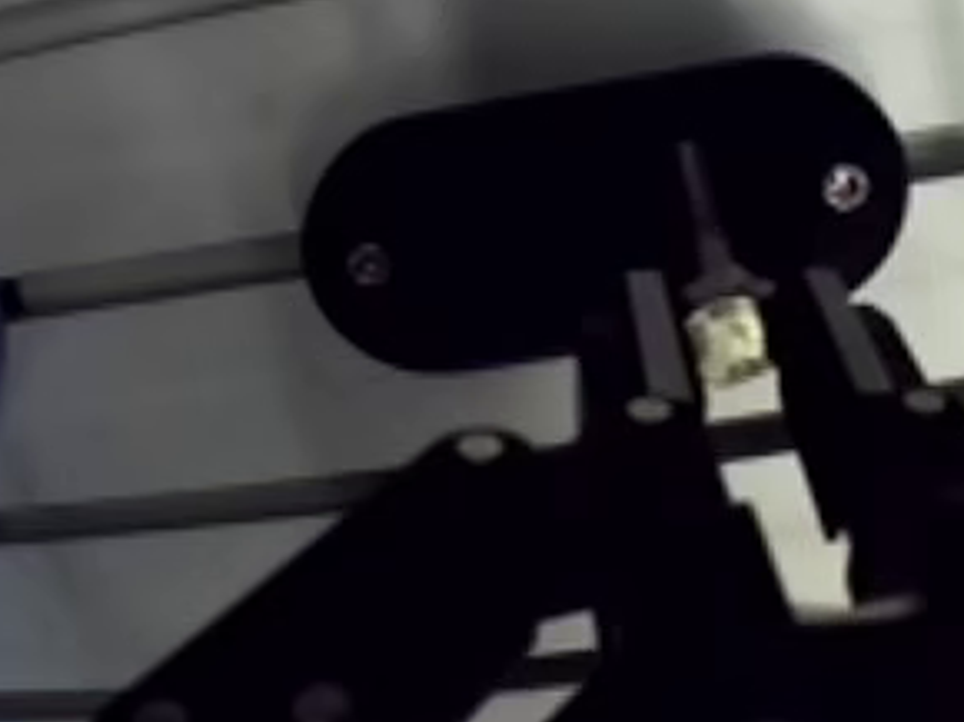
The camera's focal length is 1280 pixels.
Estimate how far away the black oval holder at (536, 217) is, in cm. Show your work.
Physical size ≈ 10.3 cm
Edges: (304, 266), (907, 161)
Size in pixels = √((907 − 304)² + (266 − 161)²) = 612 px
Distance = focal length × physical size ÷ size in pixels = 1280 × 10.3 ÷ 612 = 21.5 cm
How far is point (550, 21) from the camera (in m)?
0.21
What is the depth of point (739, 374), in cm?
17.5
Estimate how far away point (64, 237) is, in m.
0.23
